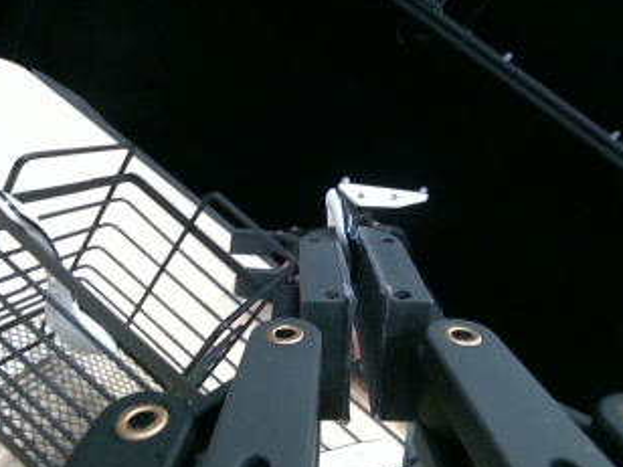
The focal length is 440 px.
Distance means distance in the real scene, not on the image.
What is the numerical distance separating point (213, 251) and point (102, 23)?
140.5 cm

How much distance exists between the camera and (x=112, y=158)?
18.69 inches

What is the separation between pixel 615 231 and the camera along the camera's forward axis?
1064mm

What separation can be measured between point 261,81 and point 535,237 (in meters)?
0.837

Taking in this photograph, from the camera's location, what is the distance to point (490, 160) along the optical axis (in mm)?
1100

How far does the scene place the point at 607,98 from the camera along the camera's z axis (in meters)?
0.985

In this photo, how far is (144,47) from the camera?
1304 millimetres

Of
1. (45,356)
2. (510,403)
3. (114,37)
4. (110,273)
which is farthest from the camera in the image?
(114,37)

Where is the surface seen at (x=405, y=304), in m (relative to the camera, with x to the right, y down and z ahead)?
(0.016, 0.012, 0.077)

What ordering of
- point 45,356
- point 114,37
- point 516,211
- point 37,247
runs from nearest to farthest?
point 37,247
point 45,356
point 516,211
point 114,37

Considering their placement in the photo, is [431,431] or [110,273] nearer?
[431,431]

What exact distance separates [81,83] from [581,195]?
1.486 meters

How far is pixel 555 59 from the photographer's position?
99.3 cm

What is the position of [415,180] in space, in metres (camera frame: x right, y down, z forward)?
(0.276, -0.140, 1.171)

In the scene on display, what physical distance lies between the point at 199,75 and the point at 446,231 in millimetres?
830

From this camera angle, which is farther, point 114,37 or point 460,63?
point 114,37

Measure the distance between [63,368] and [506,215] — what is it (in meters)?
1.091

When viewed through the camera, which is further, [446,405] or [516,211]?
[516,211]

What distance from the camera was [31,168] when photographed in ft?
1.272

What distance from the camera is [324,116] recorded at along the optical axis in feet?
3.926

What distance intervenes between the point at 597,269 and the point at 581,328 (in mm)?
168

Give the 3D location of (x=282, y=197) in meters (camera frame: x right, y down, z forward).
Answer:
(-0.087, -0.107, 1.302)

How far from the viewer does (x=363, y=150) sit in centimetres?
119.1
